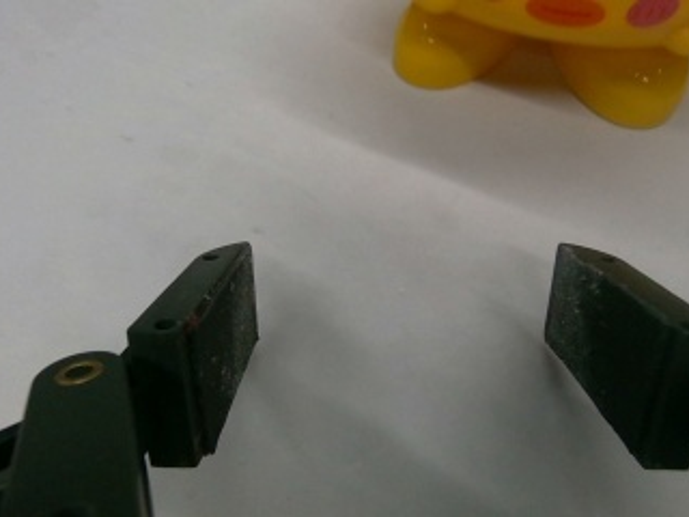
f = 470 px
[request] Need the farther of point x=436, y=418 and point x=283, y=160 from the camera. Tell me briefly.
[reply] Of point x=436, y=418 and point x=283, y=160, the more distant from the viewpoint is point x=283, y=160.
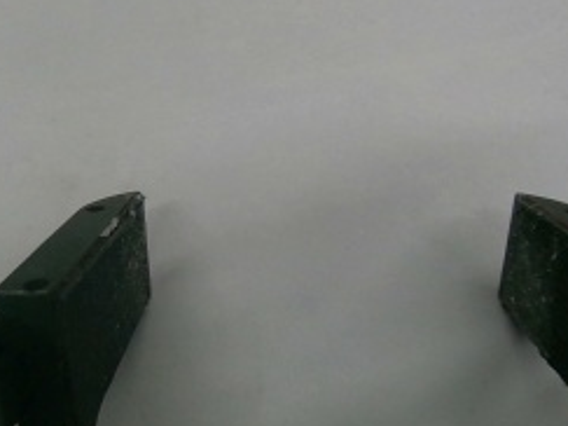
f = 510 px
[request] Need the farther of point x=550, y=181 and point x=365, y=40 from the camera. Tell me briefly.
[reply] Of point x=550, y=181 and point x=365, y=40, the more distant from the viewpoint is point x=365, y=40.
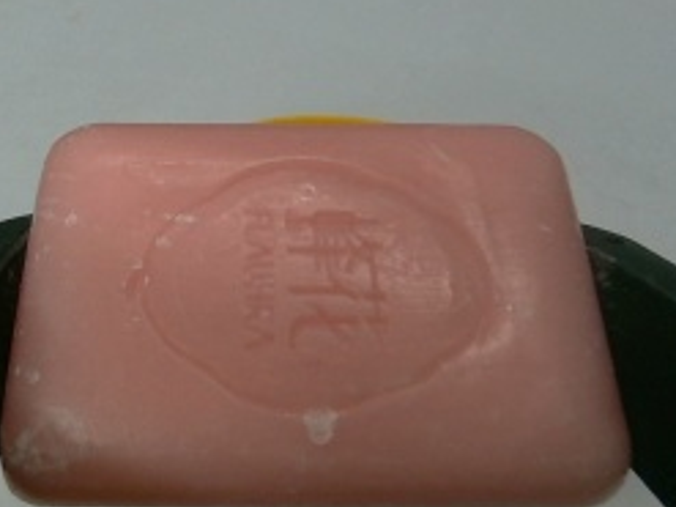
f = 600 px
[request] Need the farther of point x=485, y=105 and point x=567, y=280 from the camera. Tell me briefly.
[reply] Of point x=485, y=105 and point x=567, y=280, the more distant from the viewpoint is point x=485, y=105.
